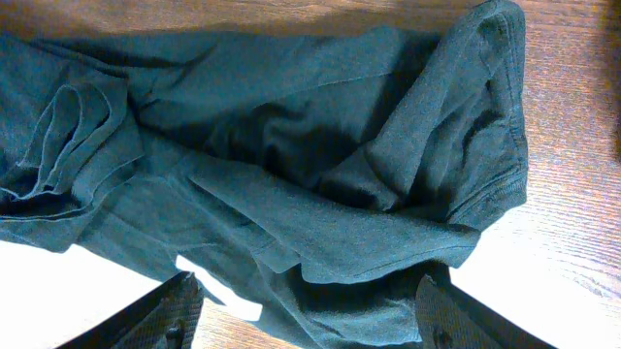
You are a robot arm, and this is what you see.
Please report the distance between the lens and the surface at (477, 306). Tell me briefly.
Roughly 70 millimetres.
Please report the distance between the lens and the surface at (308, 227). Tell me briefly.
Roughly 179 millimetres.
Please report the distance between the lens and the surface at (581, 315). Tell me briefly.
Roughly 226 millimetres.
